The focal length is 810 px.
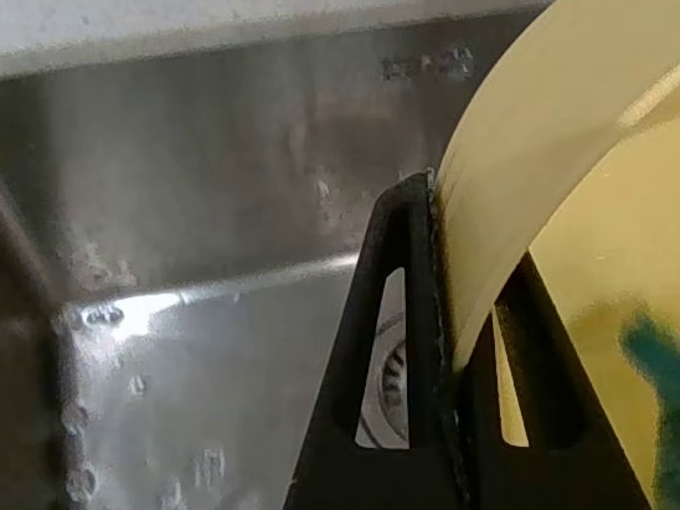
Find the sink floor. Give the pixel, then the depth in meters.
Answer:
(155,431), 0.497 meters

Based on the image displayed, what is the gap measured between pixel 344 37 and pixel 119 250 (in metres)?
0.194

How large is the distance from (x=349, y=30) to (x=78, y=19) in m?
0.136

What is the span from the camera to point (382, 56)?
432mm

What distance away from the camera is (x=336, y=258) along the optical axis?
56.2cm

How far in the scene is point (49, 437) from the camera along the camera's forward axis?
468 mm

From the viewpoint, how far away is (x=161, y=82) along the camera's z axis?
41.1cm

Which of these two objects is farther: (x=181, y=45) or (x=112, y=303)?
(x=112, y=303)

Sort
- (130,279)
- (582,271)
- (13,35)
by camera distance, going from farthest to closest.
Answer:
(130,279) → (13,35) → (582,271)

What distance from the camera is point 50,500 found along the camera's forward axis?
44.7 centimetres

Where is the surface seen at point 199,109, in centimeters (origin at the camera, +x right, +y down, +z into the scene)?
(-7.5, -7.7, 43.1)

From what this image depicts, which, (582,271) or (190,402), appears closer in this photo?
(582,271)

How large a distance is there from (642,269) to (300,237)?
1.232 feet

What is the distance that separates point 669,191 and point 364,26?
0.279 meters

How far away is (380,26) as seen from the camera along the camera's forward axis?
41.6 cm

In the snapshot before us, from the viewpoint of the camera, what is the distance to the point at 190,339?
530mm

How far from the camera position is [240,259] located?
1.760 ft

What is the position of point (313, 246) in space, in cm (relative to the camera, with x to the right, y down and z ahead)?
(-1.8, -0.6, 54.5)
